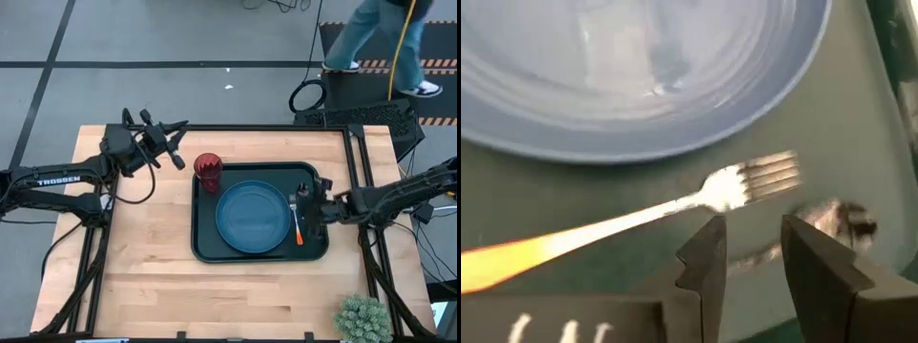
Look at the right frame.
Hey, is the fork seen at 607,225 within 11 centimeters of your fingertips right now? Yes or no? Yes
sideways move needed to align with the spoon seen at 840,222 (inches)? Right 2.3 inches
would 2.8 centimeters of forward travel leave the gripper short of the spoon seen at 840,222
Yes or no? Yes
